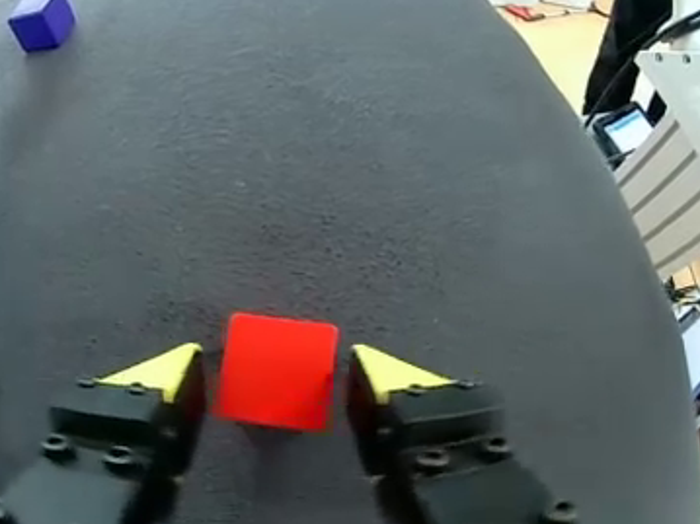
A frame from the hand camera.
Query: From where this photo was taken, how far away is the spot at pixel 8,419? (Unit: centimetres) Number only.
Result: 11
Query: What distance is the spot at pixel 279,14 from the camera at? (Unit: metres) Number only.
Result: 0.21
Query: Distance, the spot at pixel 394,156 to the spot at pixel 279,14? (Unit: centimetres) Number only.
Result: 12
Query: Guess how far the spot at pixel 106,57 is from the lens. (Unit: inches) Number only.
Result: 7
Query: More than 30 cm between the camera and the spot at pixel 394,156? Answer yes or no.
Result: no
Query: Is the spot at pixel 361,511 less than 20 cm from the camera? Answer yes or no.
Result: yes
